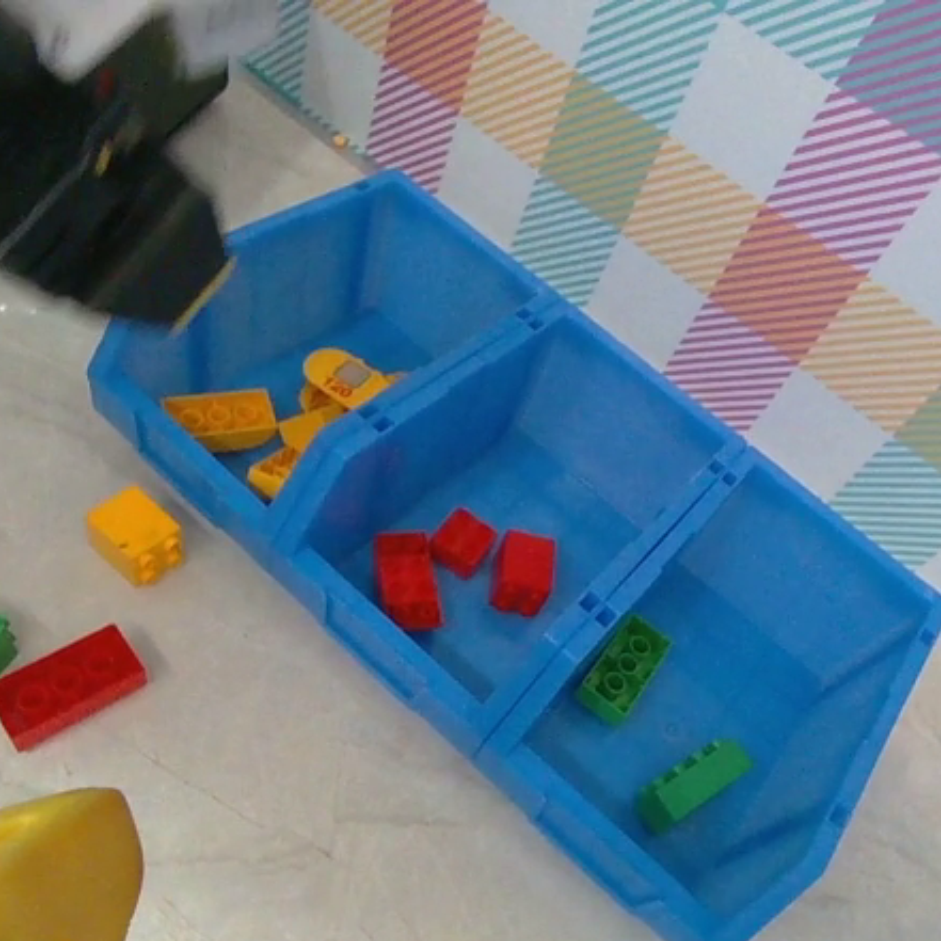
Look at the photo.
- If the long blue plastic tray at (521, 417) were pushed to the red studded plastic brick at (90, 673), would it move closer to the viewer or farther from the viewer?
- Closer
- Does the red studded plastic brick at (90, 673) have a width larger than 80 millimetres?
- No
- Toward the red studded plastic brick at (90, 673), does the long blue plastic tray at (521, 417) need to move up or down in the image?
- Down
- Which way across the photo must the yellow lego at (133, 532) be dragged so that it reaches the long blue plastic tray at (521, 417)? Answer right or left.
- Right
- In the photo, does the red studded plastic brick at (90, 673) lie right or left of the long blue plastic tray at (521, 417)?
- Left
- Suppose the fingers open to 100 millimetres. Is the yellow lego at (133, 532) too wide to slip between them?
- No
